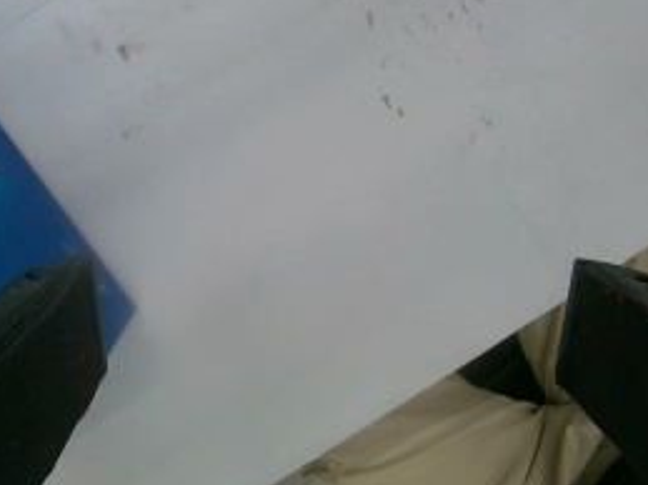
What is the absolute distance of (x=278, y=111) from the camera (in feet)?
0.976

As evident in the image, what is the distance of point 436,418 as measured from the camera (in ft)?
1.643

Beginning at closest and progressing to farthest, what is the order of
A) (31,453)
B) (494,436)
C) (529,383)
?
1. (31,453)
2. (494,436)
3. (529,383)

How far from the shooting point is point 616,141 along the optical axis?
13.59 inches

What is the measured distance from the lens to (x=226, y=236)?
302 mm

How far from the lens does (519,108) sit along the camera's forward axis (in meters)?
0.328

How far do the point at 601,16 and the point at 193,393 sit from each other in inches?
12.76

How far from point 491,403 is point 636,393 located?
48.2 cm

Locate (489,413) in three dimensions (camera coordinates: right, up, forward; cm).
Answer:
(15.3, -16.0, 52.2)

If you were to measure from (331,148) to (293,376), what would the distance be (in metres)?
0.135

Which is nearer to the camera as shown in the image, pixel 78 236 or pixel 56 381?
pixel 56 381

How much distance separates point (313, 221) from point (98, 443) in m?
0.180

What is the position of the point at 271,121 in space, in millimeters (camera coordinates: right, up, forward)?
(-30, 67, 297)

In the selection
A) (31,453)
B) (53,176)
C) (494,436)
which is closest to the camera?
(31,453)

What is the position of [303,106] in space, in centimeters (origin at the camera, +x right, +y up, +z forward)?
(-1.2, 7.5, 30.0)

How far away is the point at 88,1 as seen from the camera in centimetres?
26.7

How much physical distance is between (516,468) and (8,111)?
48.3 centimetres

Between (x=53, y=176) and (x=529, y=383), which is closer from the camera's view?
(x=53, y=176)

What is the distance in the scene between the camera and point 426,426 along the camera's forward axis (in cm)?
49.5

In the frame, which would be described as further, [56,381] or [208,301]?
[208,301]

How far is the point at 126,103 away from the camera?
27.9cm

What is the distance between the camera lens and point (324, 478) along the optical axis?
1.568ft

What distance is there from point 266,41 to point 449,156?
0.123 meters
